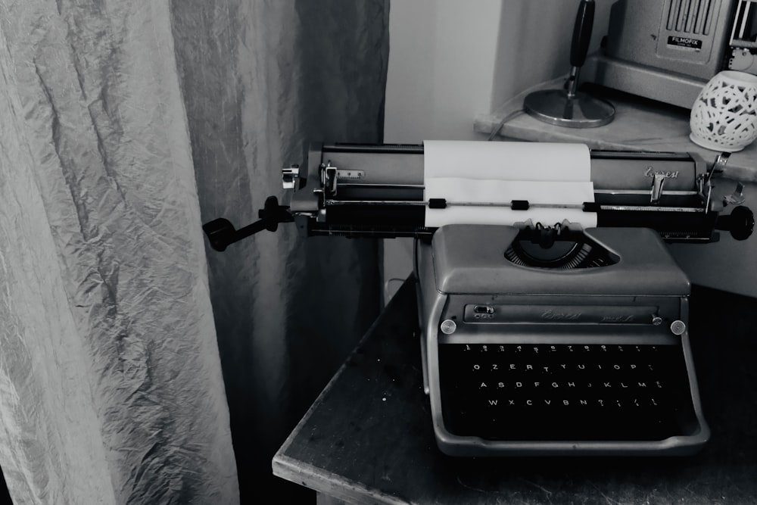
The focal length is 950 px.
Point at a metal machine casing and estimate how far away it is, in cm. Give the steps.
Position in the image: (506, 282)
Endpoints: (418, 298), (686, 337)
Size in pixels = sqrt((686 - 418)**2 + (337 - 298)**2) = 271 px
Physical size ~ 31.9 cm
Distance = focal length * physical size / size in pixels = 950 * 31.9 / 271 = 111.8 cm
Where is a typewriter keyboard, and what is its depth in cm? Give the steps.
Position in the image: (564, 391)
Endpoints: (441, 387), (689, 396)
Size in pixels = sqrt((689 - 441)**2 + (396 - 387)**2) = 248 px
Physical size ~ 28.7 cm
Distance = focal length * physical size / size in pixels = 950 * 28.7 / 248 = 109.9 cm
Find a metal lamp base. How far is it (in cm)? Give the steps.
Position in the image: (568, 109)
Endpoints: (523, 102), (614, 115)
Size in pixels = sqrt((614 - 523)**2 + (115 - 102)**2) = 92 px
Physical size ~ 15.4 cm
Distance = focal length * physical size / size in pixels = 950 * 15.4 / 92 = 159.0 cm
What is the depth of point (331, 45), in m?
1.45
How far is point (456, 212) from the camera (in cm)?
121.9
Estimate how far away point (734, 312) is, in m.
1.43
